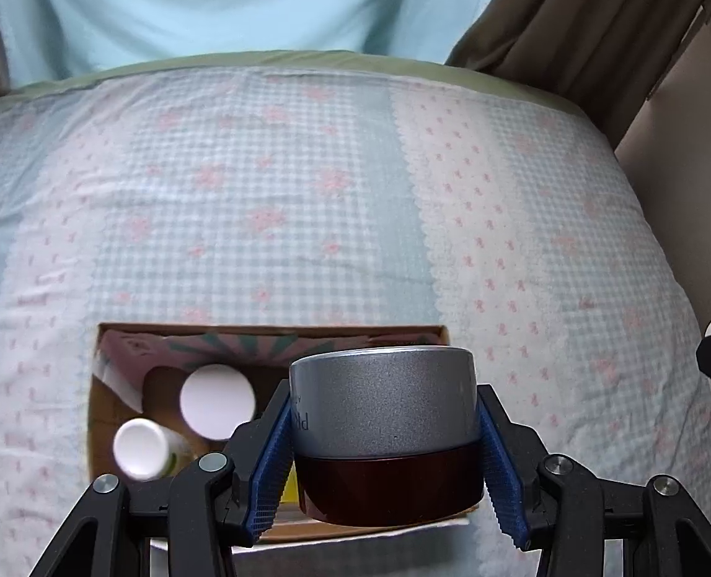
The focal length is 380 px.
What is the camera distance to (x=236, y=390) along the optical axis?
32.3 centimetres

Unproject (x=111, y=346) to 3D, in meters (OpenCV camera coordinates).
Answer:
(-0.225, 0.051, 0.296)

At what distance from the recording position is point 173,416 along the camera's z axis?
0.347 metres

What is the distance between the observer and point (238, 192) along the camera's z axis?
1.572 ft

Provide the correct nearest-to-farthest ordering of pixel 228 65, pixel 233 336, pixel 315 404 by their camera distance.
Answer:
pixel 315 404 → pixel 233 336 → pixel 228 65

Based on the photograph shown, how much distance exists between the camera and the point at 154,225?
1.451 feet

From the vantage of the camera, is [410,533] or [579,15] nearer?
[410,533]

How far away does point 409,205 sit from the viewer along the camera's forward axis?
1.669ft

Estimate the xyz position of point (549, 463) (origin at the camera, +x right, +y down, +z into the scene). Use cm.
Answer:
(4.2, 3.9, 7.0)

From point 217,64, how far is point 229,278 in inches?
17.92

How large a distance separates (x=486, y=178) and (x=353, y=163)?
209 millimetres

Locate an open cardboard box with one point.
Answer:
[106, 368]

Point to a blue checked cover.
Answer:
(326,195)

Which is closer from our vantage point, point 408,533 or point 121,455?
point 121,455

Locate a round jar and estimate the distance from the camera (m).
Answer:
[388, 430], 0.079 m

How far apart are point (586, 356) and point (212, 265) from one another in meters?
0.499

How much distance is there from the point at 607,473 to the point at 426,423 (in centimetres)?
46.9

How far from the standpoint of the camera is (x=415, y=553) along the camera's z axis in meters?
0.318

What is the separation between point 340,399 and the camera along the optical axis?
0.276 feet

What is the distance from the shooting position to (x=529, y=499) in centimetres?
6.3
